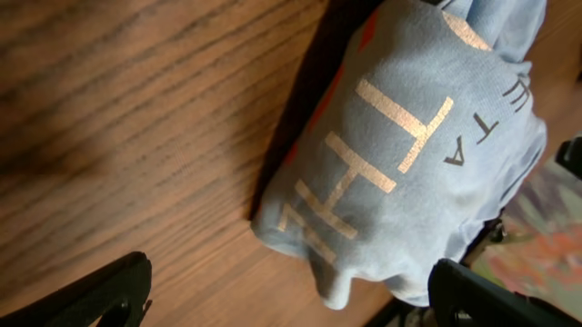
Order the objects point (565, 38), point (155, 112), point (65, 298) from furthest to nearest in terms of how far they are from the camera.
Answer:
point (565, 38) > point (155, 112) > point (65, 298)

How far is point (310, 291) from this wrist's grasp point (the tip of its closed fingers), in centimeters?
16.8

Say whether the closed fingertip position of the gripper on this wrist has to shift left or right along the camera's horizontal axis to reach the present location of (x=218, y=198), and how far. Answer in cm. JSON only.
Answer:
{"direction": "left", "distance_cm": 3.4}

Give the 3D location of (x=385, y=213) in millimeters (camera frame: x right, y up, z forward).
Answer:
(40, -21, 127)

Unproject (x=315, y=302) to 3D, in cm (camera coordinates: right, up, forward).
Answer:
(2.0, -12.2, 26.2)

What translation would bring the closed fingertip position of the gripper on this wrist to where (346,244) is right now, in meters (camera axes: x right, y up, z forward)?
(0.026, -0.002, 0.037)

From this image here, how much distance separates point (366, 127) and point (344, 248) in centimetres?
5.5

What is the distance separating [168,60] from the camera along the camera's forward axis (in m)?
0.098

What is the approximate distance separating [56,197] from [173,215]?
0.043m

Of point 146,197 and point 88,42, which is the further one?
point 146,197

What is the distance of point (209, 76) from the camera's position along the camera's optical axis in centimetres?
10.8

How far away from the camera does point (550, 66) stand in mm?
317

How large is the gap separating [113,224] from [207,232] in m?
0.044

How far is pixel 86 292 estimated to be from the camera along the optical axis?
67 mm

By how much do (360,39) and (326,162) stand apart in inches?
2.07

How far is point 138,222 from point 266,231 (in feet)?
0.198

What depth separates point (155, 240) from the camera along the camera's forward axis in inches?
5.12

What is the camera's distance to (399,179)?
123 millimetres

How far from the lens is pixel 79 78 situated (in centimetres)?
8.6

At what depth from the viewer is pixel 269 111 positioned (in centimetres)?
13.2

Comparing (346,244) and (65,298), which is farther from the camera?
(346,244)

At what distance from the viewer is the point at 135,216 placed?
0.391ft

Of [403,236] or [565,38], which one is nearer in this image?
[403,236]

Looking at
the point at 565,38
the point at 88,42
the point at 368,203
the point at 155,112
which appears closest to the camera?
the point at 88,42

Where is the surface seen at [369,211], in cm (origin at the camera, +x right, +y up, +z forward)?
(3.3, -2.0, 12.7)

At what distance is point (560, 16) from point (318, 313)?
354mm

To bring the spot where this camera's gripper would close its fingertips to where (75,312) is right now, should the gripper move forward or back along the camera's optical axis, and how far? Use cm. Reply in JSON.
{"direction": "back", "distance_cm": 3.2}
